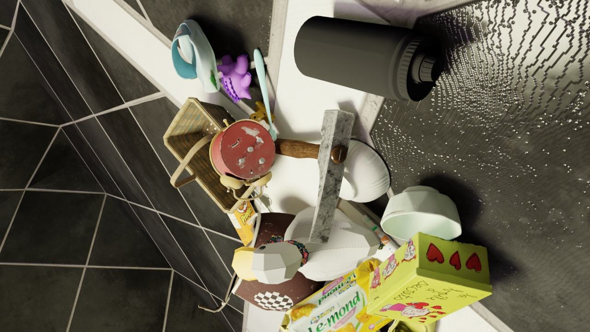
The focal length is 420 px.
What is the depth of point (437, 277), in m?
0.664
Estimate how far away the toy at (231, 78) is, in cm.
84.6
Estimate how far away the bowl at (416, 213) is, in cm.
64.5
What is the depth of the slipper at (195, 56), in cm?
84.4
